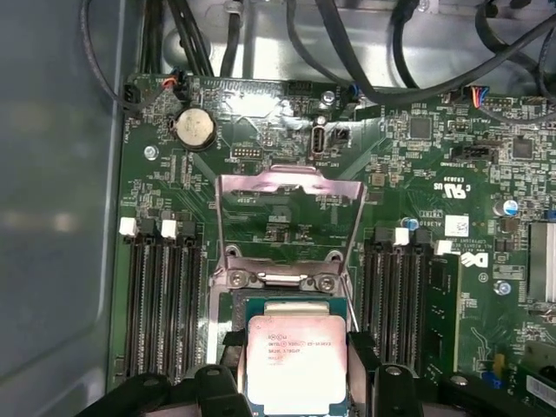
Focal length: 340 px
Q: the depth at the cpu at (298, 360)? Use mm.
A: 144
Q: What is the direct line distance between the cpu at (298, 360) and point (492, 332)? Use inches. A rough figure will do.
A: 5
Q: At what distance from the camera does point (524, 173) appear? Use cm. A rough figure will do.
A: 19
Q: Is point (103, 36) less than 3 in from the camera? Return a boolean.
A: False
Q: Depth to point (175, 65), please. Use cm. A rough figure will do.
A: 20
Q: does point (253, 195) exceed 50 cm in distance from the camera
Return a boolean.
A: False
